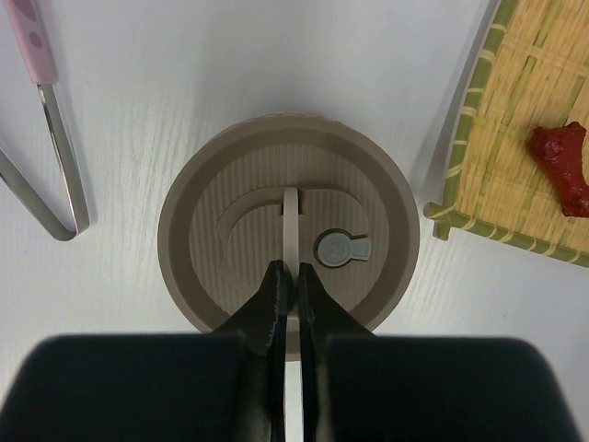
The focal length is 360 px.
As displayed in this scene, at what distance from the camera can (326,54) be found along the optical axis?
195 mm

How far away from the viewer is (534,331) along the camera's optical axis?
25.3cm

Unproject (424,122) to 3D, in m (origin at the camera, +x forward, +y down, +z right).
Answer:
(0.208, -0.059, 0.073)

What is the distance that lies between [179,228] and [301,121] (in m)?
0.07

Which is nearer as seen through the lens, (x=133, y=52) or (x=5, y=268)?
(x=133, y=52)

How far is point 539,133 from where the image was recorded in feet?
0.63

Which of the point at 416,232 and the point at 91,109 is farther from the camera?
the point at 91,109

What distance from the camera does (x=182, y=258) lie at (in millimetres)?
159

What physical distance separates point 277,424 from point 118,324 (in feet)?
0.66

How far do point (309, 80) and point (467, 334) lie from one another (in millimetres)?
199

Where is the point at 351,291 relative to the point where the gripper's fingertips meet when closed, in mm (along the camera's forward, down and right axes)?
(15, 11, 26)

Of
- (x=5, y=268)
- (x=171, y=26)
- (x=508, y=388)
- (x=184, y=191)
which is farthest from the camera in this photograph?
(x=5, y=268)

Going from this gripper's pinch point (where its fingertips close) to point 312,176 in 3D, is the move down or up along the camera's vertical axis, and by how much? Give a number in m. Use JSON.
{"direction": "up", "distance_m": 0.040}

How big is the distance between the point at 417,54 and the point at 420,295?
0.484 ft

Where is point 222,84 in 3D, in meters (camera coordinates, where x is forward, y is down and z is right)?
(0.196, -0.077, -0.041)

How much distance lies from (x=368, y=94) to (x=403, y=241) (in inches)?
3.62

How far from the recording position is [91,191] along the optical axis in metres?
0.21

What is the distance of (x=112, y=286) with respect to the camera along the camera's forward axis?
226mm

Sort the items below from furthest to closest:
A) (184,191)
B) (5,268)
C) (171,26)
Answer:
(5,268)
(171,26)
(184,191)

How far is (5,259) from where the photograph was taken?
0.22 meters

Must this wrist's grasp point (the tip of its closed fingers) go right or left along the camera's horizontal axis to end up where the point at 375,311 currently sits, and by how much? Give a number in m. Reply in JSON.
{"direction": "right", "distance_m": 0.037}

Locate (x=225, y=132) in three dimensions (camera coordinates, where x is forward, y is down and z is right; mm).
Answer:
(145, -37, -29)

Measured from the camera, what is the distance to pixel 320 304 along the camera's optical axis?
0.10 meters

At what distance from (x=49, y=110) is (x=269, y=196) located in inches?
5.23

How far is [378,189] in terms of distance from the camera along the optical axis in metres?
0.15

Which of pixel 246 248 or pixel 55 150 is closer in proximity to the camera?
pixel 246 248

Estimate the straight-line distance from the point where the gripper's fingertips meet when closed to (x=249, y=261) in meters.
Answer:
0.02
